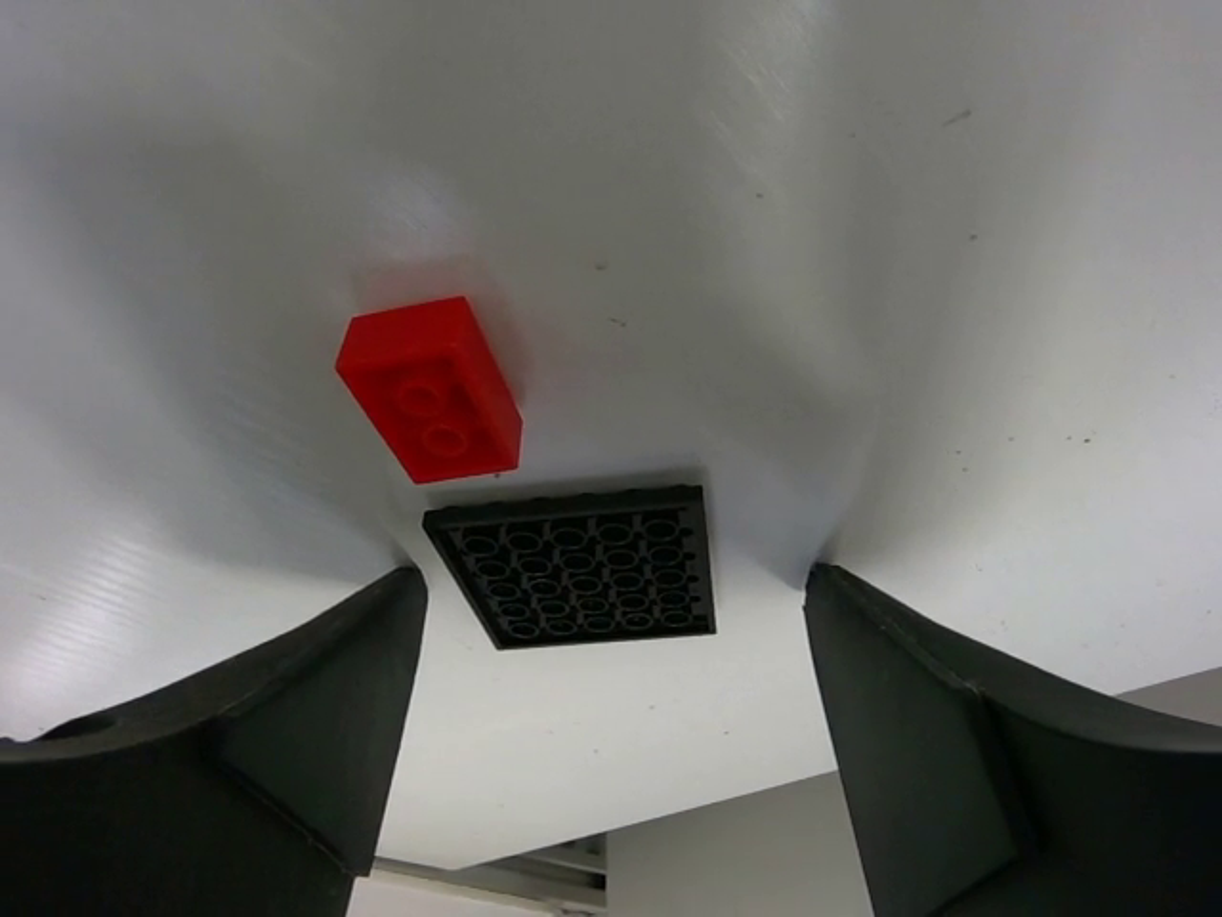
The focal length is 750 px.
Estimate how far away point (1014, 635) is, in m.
0.171
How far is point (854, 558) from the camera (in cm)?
14.4
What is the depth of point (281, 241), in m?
0.087
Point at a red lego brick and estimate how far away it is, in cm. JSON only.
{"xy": [417, 363], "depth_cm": 9.2}
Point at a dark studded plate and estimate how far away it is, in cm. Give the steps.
Location: (592, 568)
Opposite edges: (458, 581), (707, 558)
Size in pixels = sqrt((707 - 458)^2 + (581 - 558)^2) = 250 px
Real size: about 4.7 cm
Depth = focal length * real size / size in pixels = 750 * 4.7 / 250 = 14.1 cm
